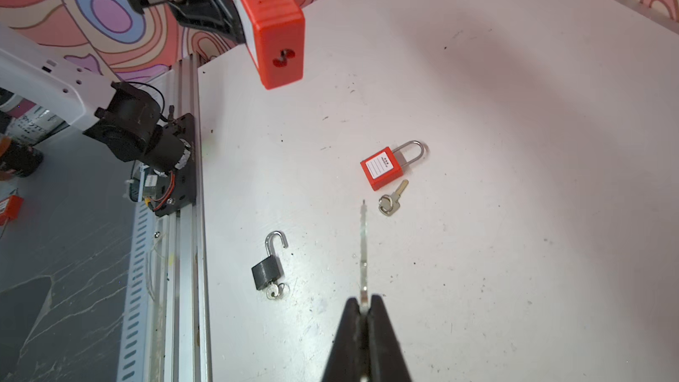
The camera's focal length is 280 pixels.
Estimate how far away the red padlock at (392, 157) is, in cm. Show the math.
Physical size ≈ 4.0 cm
Edges: (387, 147), (402, 174)
Apparent size = √((402 - 387)² + (174 - 147)²) = 31 px
Depth = focal length × physical size / apparent size = 280 × 4.0 / 31 = 36.1 cm
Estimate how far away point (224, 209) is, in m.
0.441
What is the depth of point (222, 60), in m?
0.650
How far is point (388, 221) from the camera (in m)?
0.357
